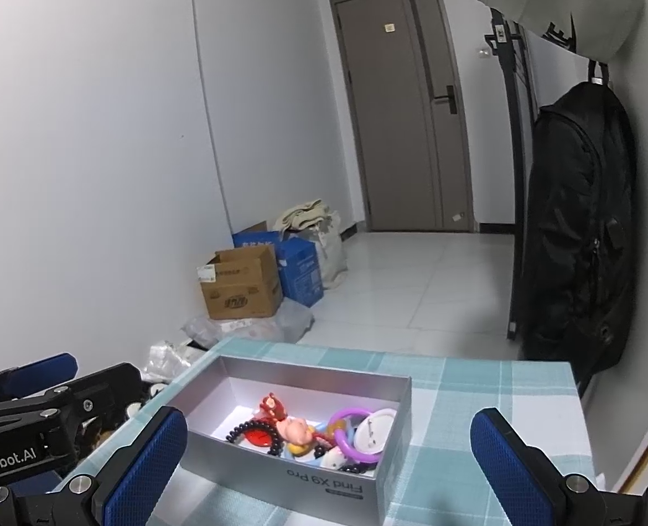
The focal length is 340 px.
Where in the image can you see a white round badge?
[379, 435]

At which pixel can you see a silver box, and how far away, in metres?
[288,485], 0.178 metres

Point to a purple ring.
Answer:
(350, 435)

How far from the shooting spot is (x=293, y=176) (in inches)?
74.08

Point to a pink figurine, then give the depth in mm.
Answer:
(294, 430), 237 mm

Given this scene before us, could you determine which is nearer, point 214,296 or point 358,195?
point 214,296

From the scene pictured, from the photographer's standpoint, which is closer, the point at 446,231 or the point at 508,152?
the point at 508,152

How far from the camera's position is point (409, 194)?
96.02 inches

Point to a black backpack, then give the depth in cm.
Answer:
(579,225), 33.2 cm

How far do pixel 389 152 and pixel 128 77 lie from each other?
1.882 m

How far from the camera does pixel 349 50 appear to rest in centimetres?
223.0

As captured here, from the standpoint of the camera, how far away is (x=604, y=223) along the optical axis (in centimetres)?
31.1

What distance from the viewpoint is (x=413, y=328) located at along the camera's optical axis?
120.8cm

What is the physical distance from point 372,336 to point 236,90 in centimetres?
125.2

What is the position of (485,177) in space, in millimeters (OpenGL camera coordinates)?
(1102, 623, -2130)

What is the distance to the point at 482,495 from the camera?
0.173 m

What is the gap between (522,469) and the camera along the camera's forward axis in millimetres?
58

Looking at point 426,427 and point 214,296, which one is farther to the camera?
point 214,296

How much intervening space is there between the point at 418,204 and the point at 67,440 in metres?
2.531

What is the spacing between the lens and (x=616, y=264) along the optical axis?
0.314 m

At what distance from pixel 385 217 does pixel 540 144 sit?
7.127 feet

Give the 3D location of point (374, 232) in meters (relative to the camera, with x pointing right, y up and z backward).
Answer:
(0.392, 0.242, -2.661)

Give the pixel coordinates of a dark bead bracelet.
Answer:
(252, 433)
